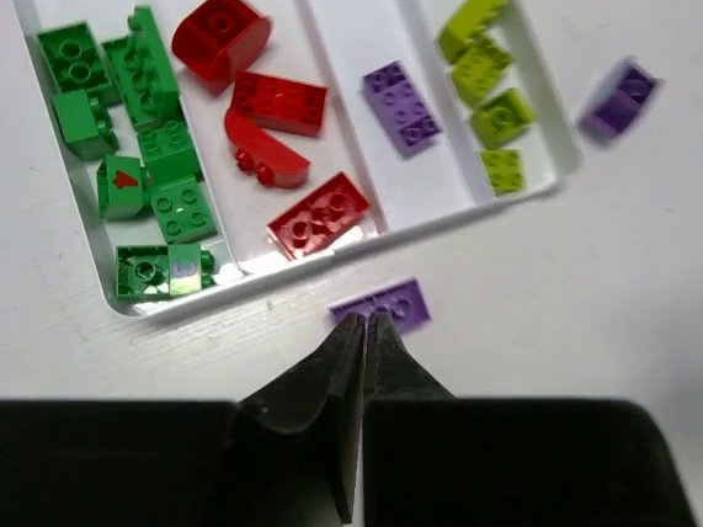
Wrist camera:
If the arm swaps the places of the purple lego at (403, 113) and the red lego at (219, 40), which way does the purple lego at (403, 113) travel in the image, right or left?
left
Suppose something hits the purple lego at (403, 113) on the side next to the purple brick at (619, 101). Does the purple lego at (403, 113) move left or right in the image?
left
Suppose the image is cut in two down the middle and only the left piece is saved. Is the red lego at (219, 40) in the saved piece?
yes
